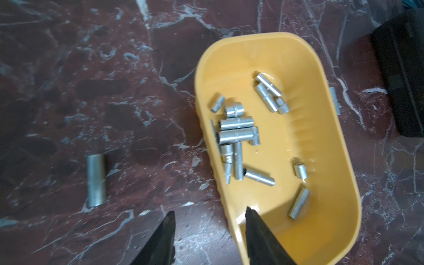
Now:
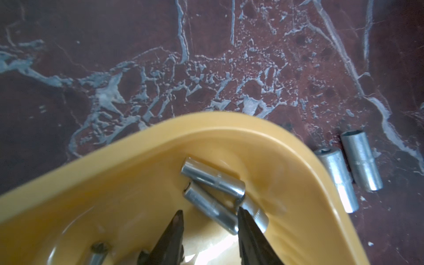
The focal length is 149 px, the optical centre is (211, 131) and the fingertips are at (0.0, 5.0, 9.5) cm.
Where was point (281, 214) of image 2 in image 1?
[300, 98]
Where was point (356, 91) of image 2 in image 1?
[331, 73]
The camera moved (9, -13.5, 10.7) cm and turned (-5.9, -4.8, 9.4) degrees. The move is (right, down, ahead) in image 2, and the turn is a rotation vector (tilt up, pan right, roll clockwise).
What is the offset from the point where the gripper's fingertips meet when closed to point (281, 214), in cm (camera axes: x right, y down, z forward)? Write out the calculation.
In image 1: (300, 98)
Lens distortion: small
With the camera's turn undone = (300, 98) rotated by (5.9, 4.8, -9.4) degrees = (313, 62)
Parallax in y = 62 - 214 = -152 px
Pixels from centre = 62 - 131 = -69 px
Depth = (focal length · move down - pixels from centre · move ahead) / parallax = (149 · (-13.5) - (-69) · 10.7) / (-152) = (-2011.5 - (-738.3)) / (-152) = -1273.2 / (-152) = 8.4 cm
Right of the camera ≈ 4.0 cm
Down from the camera ≈ 4.3 cm
From the fingertips = (right, down, depth) - fingertips = (4.0, 4.3, 8.4) - (0.0, 5.0, 9.5) = (4.0, -0.7, -1.1) cm
Would closing now pinch that exact spot? maybe
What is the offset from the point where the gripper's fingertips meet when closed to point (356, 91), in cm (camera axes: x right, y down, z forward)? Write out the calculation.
In image 1: (331, 73)
Lens distortion: small
With the camera's turn undone = (331, 73) rotated by (5.9, 4.8, -9.4) degrees = (347, 26)
Parallax in y = 26 - 91 = -65 px
Pixels from centre = 26 - 131 = -105 px
Depth = (focal length · move down - pixels from centre · move ahead) / parallax = (149 · (-13.5) - (-105) · 10.7) / (-65) = (-2011.5 - (-1123.5)) / (-65) = -888 / (-65) = 13.7 cm
Right of the camera ≈ 13.4 cm
Down from the camera ≈ -3.5 cm
From the fingertips = (right, down, depth) - fingertips = (13.4, -3.5, 13.7) - (0.0, 5.0, 9.5) = (13.4, -8.5, 4.2) cm
Would closing now pinch that exact spot? no
